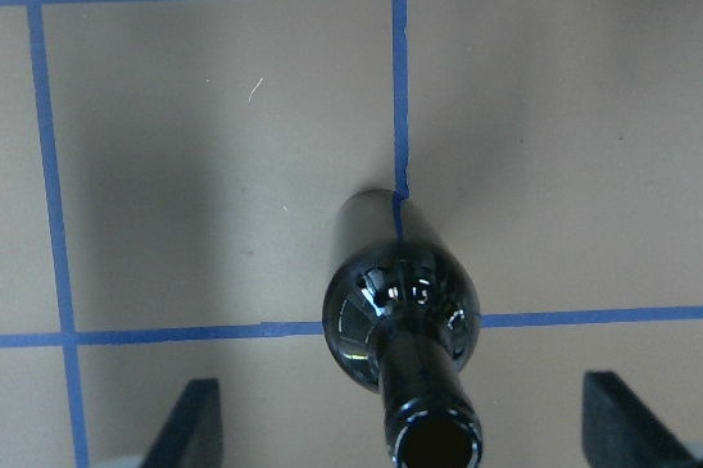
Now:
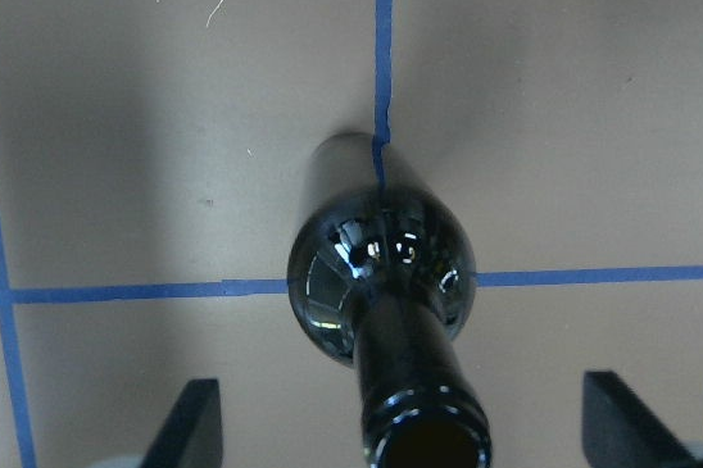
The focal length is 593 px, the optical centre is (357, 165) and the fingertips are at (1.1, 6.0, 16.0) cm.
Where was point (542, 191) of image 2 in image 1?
[546, 240]
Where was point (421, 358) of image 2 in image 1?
[430, 377]
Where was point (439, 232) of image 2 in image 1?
[448, 278]
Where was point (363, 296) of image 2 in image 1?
[385, 331]
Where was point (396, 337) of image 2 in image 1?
[411, 362]
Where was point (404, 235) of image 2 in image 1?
[419, 280]
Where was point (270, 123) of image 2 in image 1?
[303, 183]
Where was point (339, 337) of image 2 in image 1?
[367, 367]
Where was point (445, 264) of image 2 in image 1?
[453, 305]
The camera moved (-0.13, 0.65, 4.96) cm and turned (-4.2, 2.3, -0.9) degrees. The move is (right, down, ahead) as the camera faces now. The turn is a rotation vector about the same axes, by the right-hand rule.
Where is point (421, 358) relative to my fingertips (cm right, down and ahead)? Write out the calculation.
Same point in image 1: (430, 377)
Lens distortion: small
Corrected for the turn = (430, 377) rotated by (4.2, -2.3, 0.9) degrees = (402, 329)
Shift in y = 329 - 358 = -29 px
Pixels from centre = 329 - 165 = 164 px
Depth = (focal length · move down - pixels from centre · move ahead) / shift = (593 · 0.65 - 164 · 4.96) / (-29) = (385.45 - 813.44) / (-29) = -427.99 / (-29) = 14.8 cm
Right of the camera = (x - centre x) · depth / focal length = (421 - 357) · 14.8 / 593 = 1.6 cm
Down from the camera = (y - centre y) · depth / focal length = (358 - 165) · 14.8 / 593 = 4.8 cm
Offset = (right, down, depth) - fingertips = (1.6, 4.8, 14.8) - (1.1, 6.0, 16.0) = (0.5, -1.2, -1.2) cm
Between the fingers? maybe
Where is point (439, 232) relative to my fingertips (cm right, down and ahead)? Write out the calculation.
Same point in image 1: (448, 278)
Lens distortion: small
Corrected for the turn = (448, 278) rotated by (4.2, -2.3, 0.9) degrees = (421, 234)
Shift in x = 421 - 439 = -18 px
Pixels from centre = 421 - 357 = 64 px
Depth = (focal length · move right - pixels from centre · move ahead) / shift = (593 · (-0.13) - 64 · 4.96) / (-18) = (-77.09 - 317.44) / (-18) = -394.53 / (-18) = 21.9 cm
Right of the camera = (x - centre x) · depth / focal length = (439 - 357) · 21.9 / 593 = 3.0 cm
Down from the camera = (y - centre y) · depth / focal length = (232 - 165) · 21.9 / 593 = 2.5 cm
Offset = (right, down, depth) - fingertips = (3.0, 2.5, 21.9) - (1.1, 6.0, 16.0) = (1.9, -3.5, 5.9) cm
Between the fingers? no
